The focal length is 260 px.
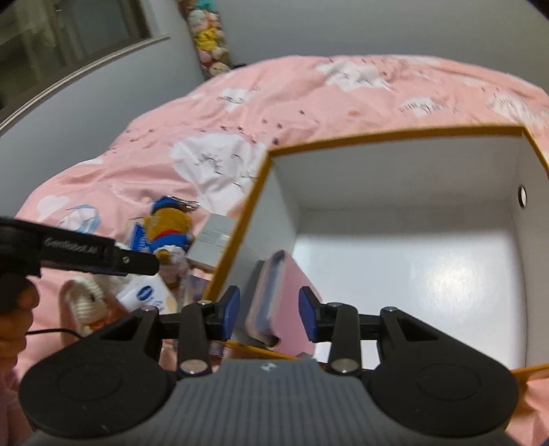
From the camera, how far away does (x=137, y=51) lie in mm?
1289

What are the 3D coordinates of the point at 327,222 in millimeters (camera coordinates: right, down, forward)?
(74, -11, 339)

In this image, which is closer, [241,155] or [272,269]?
[272,269]

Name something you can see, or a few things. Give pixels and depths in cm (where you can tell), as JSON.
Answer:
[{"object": "pink flat case", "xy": [271, 298]}, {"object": "blue logo", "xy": [148, 295], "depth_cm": 26.5}]

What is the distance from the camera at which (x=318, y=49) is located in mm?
1621

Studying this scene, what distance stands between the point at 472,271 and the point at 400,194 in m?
0.12

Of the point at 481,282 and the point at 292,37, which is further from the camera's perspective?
the point at 292,37

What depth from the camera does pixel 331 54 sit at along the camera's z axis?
1.62m

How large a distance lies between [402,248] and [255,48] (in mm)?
2167

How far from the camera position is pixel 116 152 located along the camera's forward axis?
2.166ft

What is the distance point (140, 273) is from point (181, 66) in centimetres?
211.7

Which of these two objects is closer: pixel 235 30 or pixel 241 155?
pixel 241 155

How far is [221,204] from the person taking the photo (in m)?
0.42

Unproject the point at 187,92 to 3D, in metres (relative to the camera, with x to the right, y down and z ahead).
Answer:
(-0.690, -1.141, 1.827)

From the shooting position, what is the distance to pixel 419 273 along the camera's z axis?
0.783 feet

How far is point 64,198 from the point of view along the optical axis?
421 millimetres

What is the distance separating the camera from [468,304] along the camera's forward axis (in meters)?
0.19

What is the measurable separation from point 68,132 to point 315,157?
4.898 ft
